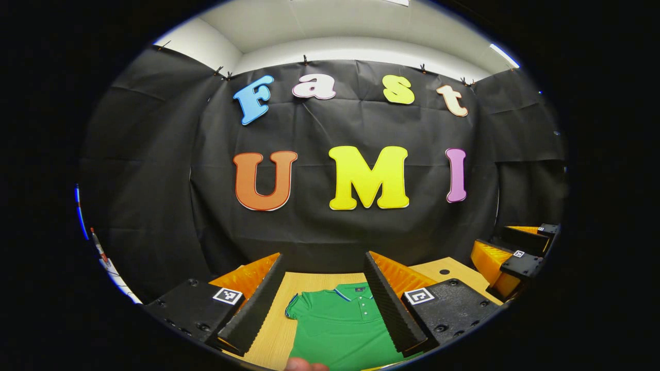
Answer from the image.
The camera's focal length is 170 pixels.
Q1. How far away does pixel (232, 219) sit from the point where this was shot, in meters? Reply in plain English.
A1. The camera sees pixel (232, 219) at a depth of 0.660 m.

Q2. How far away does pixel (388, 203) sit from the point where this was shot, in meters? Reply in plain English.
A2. The camera sees pixel (388, 203) at a depth of 0.665 m.

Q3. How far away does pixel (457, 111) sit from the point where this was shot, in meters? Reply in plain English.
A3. The camera sees pixel (457, 111) at a depth of 0.636 m.

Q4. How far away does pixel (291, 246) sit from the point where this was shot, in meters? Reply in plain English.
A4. The camera sees pixel (291, 246) at a depth of 0.665 m.

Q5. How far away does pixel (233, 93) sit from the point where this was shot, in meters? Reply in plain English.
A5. The camera sees pixel (233, 93) at a depth of 0.725 m.

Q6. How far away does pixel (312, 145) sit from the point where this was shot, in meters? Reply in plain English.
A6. The camera sees pixel (312, 145) at a depth of 0.694 m.

